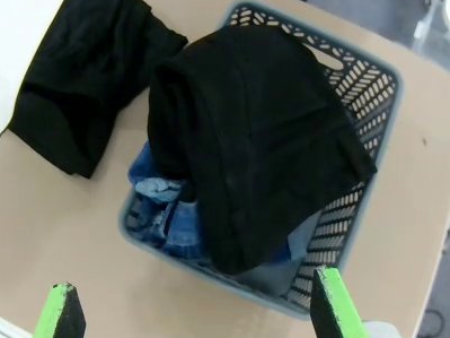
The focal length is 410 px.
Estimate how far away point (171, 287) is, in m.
0.497
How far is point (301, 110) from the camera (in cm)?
42.3
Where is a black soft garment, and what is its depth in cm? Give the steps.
Location: (249, 123)
Endpoints: (195, 42), (301, 222)
Span in pixels = √((301 − 195)² + (222 − 42)²) = 209 px
Real span ≈ 19.9 cm
Depth = focal length × real span ÷ span in pixels = 410 × 19.9 ÷ 209 = 39.0 cm
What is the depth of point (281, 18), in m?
0.449
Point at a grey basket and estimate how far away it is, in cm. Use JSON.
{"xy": [367, 84], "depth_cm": 48.4}
